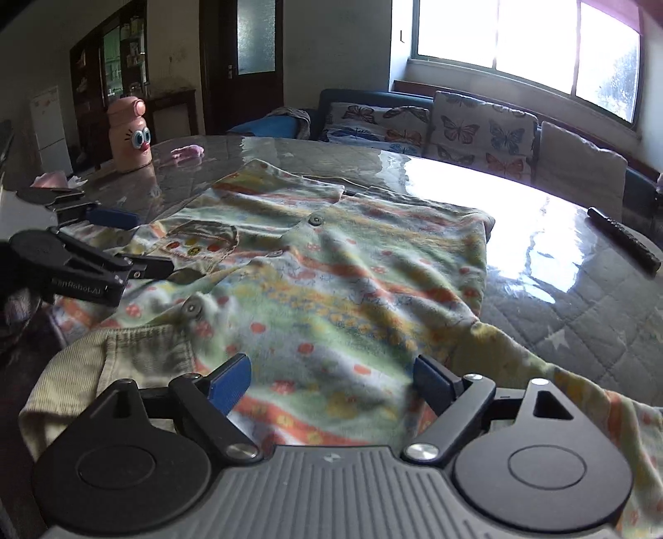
What's the distance from my viewpoint to the spot at (141, 136)? Round it.
=> 18 inches
Tell me the distance from the viewpoint to the spot at (115, 311). Round it.
=> 7 inches
Straight-line distance, the spot at (141, 136) to the spot at (387, 194)? Round it.
=> 19 inches
How far away does the spot at (274, 438) sit from the point where this was shot? Round it.
=> 5 inches
How far from the camera would you say the spot at (460, 328) is? Round it.
=> 7 inches
How far is the spot at (456, 484) from where the picture was taken? Round it.
=> 2 inches
Between the spot at (387, 194) and the spot at (594, 291), which is nearer the lens?
=> the spot at (594, 291)
